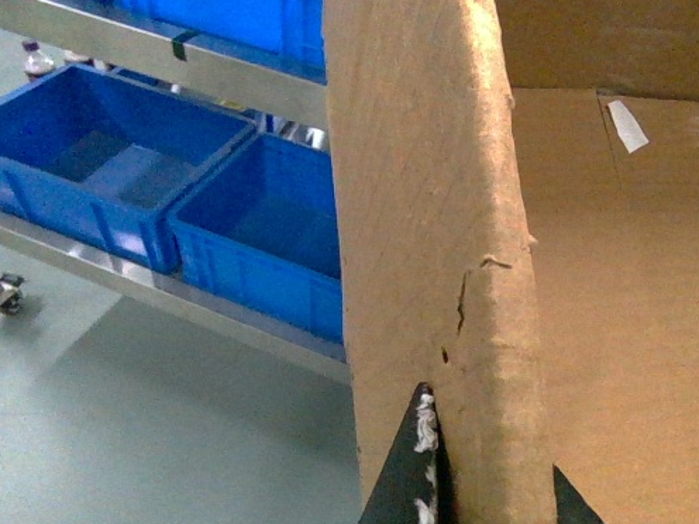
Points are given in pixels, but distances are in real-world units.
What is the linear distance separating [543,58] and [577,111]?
0.135ft

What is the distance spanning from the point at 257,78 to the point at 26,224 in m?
0.694

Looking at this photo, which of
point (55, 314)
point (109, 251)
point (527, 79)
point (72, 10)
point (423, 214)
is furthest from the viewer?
point (55, 314)

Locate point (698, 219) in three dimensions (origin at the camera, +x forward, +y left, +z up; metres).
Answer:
(0.301, -0.194, 0.024)

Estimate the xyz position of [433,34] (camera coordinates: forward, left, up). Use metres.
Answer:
(0.089, -0.013, 0.036)

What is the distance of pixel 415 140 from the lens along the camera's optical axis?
9.9 centimetres

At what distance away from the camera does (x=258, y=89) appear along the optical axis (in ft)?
2.163

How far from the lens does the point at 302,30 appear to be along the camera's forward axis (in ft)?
2.068

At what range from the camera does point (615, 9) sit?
0.258 meters

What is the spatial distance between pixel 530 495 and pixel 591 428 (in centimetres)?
21.3

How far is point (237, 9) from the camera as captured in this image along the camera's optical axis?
0.650m

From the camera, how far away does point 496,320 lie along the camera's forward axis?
0.065 m

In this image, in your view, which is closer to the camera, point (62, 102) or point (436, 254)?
point (436, 254)

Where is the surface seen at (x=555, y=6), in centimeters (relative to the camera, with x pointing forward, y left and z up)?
(25.5, -9.4, 11.7)

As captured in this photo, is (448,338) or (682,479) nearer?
(448,338)

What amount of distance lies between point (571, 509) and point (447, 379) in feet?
0.079

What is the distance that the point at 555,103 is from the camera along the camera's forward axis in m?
0.310

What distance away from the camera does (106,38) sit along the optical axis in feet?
2.331

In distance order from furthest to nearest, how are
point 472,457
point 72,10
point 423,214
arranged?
point 72,10 → point 423,214 → point 472,457

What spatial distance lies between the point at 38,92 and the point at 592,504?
1264mm

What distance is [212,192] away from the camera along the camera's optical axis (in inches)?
40.68

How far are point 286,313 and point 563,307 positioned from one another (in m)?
0.726

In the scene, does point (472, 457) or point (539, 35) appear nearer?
point (472, 457)
